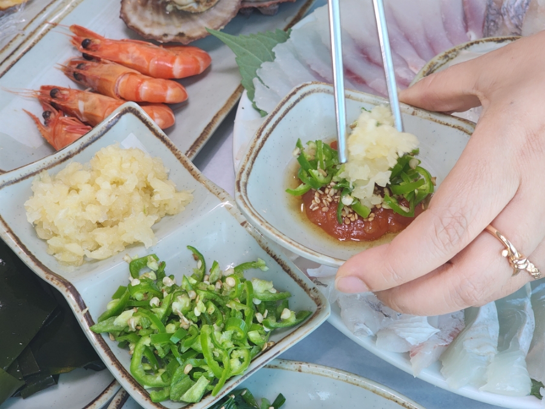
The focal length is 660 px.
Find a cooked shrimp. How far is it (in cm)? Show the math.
Location: (143, 54)
Endpoints: (71, 40), (207, 66)
Apparent size = √((207 - 71)² + (66 - 40)²) = 138 px
Real size ≈ 6.5 cm
Depth = focal length × real size / apparent size = 660 × 6.5 / 138 = 31.1 cm
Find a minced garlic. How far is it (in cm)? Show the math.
Location: (103, 204)
Endpoints: (30, 222), (189, 191)
Apparent size = √((189 - 30)² + (222 - 191)²) = 162 px
Real size ≈ 5.8 cm
Depth = focal length × real size / apparent size = 660 × 5.8 / 162 = 23.6 cm
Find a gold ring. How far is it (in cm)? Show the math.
Location: (515, 256)
Endpoints: (486, 226), (537, 279)
Apparent size = √((537 - 486)² + (279 - 226)²) = 74 px
Real size ≈ 2.0 cm
Depth = focal length × real size / apparent size = 660 × 2.0 / 74 = 17.8 cm
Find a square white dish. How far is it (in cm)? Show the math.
Location: (313, 126)
Endpoints: (237, 200), (467, 120)
Apparent size = √((467 - 237)² + (200 - 120)²) = 244 px
Real size ≈ 8.6 cm
Depth = focal length × real size / apparent size = 660 × 8.6 / 244 = 23.3 cm
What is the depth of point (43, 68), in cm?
31.0
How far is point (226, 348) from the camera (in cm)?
21.0
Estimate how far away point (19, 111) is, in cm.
29.2
